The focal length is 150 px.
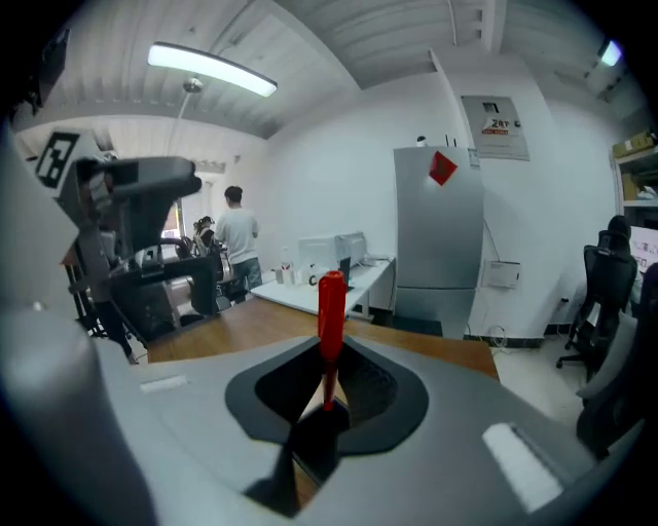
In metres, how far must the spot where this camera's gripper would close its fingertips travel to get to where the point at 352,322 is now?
0.45

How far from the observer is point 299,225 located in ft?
6.59

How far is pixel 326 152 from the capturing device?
156.4 cm

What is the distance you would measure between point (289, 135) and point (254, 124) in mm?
703

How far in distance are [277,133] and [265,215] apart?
131.9 centimetres

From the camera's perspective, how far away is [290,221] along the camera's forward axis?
6.850 ft

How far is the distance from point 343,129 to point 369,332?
1.90 m

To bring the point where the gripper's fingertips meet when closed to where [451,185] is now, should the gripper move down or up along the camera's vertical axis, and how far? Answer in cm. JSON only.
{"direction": "up", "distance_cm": 45.8}

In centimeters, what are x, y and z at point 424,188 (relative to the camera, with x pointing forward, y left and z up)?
(72.2, -49.6, 39.4)

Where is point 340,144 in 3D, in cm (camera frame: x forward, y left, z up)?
(145.3, -9.5, 127.4)

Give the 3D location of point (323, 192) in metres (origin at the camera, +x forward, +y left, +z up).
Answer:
(1.704, 0.100, 0.795)

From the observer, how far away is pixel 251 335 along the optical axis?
17.94 inches

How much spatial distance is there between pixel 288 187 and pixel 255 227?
2.503ft

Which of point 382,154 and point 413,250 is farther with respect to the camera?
point 382,154

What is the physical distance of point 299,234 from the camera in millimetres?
2037

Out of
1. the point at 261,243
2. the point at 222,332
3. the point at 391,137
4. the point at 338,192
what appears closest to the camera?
the point at 222,332

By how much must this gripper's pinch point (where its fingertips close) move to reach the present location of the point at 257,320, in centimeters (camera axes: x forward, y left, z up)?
(44.2, 28.2, -17.5)

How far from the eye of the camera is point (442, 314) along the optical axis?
2.702ft

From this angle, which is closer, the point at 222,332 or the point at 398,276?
the point at 222,332

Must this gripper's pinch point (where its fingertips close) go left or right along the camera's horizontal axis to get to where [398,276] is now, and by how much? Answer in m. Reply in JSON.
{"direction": "right", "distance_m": 0.405}

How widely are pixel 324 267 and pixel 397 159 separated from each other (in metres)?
0.73

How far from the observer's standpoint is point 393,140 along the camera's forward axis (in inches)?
46.32

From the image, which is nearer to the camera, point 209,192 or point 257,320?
point 257,320

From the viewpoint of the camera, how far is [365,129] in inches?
50.26

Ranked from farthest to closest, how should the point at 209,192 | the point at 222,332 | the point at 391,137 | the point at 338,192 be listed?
the point at 209,192, the point at 338,192, the point at 391,137, the point at 222,332

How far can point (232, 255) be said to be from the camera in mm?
1505

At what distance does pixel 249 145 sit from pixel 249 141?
15.7 centimetres
